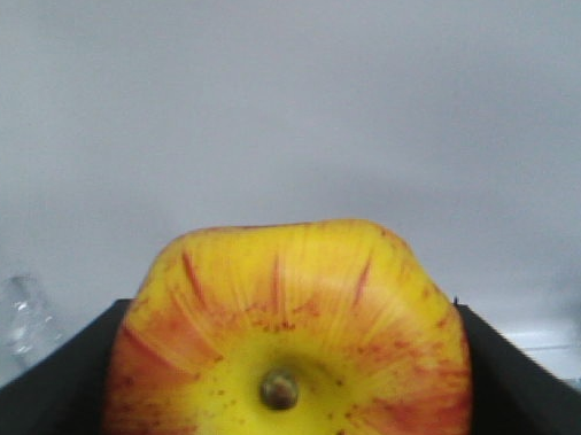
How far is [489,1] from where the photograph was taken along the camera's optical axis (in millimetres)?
184

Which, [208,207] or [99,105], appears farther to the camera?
[208,207]

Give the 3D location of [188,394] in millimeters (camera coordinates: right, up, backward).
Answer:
(-15, -25, -82)

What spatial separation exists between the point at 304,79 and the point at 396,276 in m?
0.12

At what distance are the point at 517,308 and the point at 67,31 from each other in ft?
0.73

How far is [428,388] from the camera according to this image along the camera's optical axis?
0.09 metres

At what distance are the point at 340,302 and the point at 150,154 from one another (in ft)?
0.46

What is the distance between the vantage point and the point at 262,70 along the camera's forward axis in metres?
0.19

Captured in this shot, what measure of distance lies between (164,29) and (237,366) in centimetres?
13.2

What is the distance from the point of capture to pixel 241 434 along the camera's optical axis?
0.09 meters

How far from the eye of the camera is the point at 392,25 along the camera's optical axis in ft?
0.61

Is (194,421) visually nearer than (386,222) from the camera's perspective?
Yes

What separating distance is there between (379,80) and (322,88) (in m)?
0.02

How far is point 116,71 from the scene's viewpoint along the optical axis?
0.625 feet

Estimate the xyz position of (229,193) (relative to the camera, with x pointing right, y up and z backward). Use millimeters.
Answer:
(-24, 9, -220)

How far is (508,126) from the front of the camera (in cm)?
21.1

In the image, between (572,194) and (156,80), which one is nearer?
(156,80)

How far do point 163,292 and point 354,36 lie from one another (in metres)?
0.13

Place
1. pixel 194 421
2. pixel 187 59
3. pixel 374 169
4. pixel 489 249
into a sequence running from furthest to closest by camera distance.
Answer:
pixel 489 249, pixel 374 169, pixel 187 59, pixel 194 421

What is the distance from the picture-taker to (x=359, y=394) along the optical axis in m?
0.09

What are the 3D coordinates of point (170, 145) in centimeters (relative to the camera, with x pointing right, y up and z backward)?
(-4.4, 2.6, -20.7)

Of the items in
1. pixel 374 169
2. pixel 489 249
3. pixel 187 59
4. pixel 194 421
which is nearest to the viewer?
pixel 194 421

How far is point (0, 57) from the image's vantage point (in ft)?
0.61
